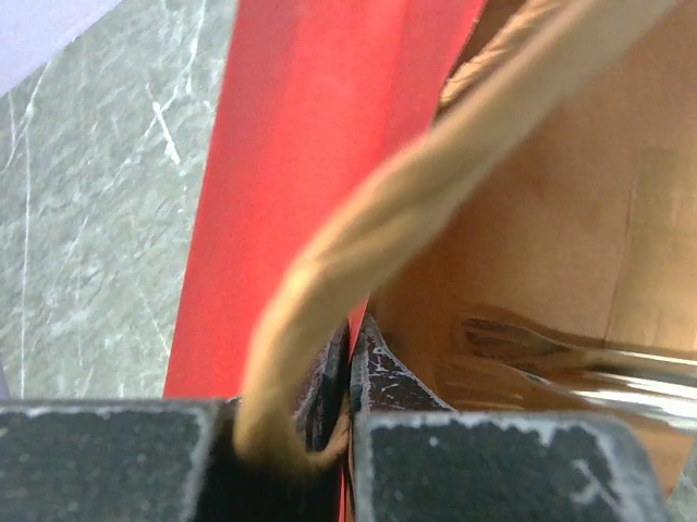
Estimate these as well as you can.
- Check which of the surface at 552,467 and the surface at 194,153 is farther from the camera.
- the surface at 194,153
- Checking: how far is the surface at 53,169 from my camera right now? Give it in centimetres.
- about 53.5 centimeters
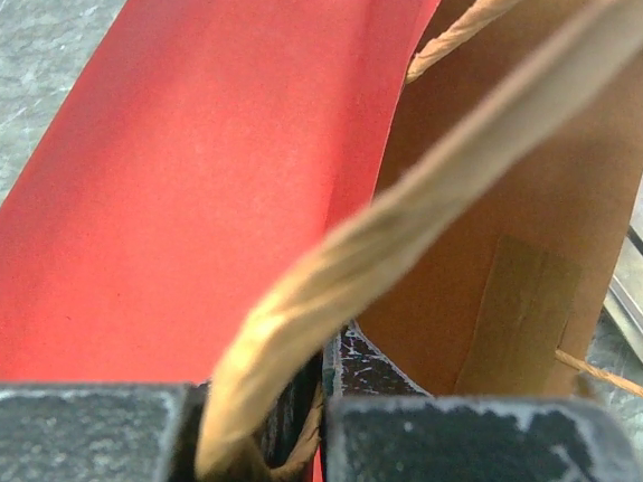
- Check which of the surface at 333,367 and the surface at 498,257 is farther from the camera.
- the surface at 498,257
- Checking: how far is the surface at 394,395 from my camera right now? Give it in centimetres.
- about 7.7 centimeters
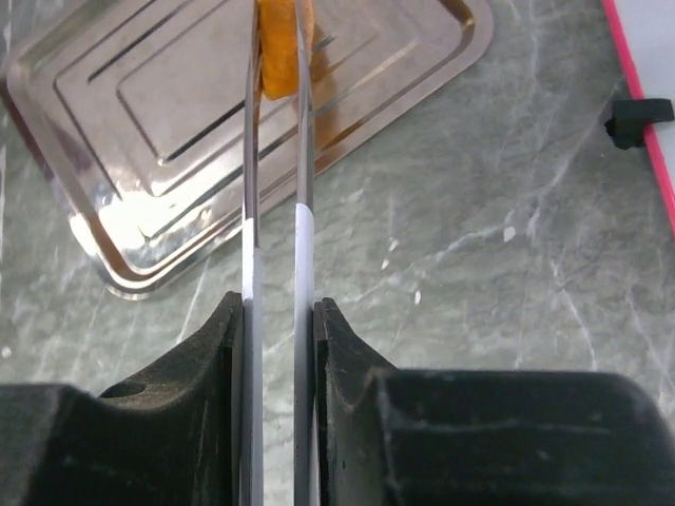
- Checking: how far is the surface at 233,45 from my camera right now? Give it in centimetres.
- about 35.9 centimeters
